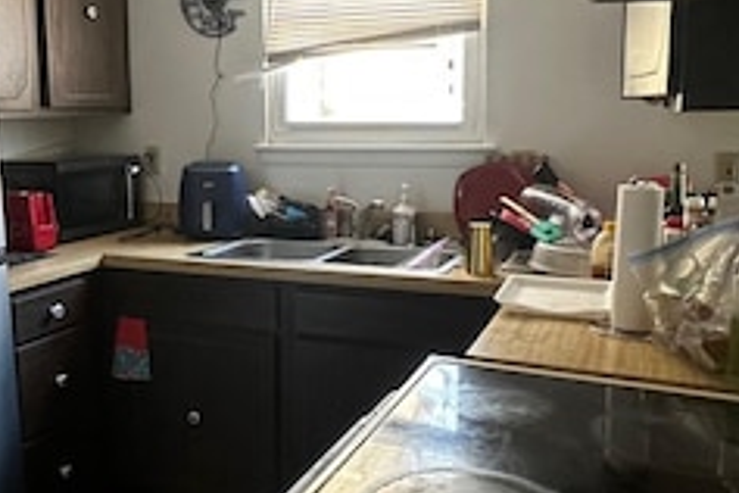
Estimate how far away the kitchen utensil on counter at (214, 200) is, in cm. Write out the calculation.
Endpoints: (213, 160), (213, 240)
Actual size ≈ 28.5 cm
Apparent size = 240 - 160 = 80 px
Focal length ≈ 810 px
Distance from the camera = focal length × actual size / apparent size = 810 × 28.5 / 80 = 288.6 cm
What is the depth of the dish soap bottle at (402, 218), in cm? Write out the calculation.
Endpoints: (404, 184), (403, 245)
Actual size ≈ 20.9 cm
Apparent size = √((404 - 403)² + (245 - 184)²) = 61 px
Distance from the camera = focal length × actual size / apparent size = 810 × 20.9 / 61 = 277.5 cm
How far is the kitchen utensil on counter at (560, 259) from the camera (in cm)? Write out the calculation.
Endpoints: (531, 256), (591, 260)
Actual size ≈ 14.9 cm
Apparent size = √((591 - 531)² + (260 - 256)²) = 60 px
Distance from the camera = focal length × actual size / apparent size = 810 × 14.9 / 60 = 201.2 cm
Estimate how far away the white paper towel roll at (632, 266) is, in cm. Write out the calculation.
Endpoints: (641, 181), (632, 333)
Actual size ≈ 28.1 cm
Apparent size = √((641 - 632)² + (333 - 181)²) = 152 px
Distance from the camera = focal length × actual size / apparent size = 810 × 28.1 / 152 = 149.7 cm
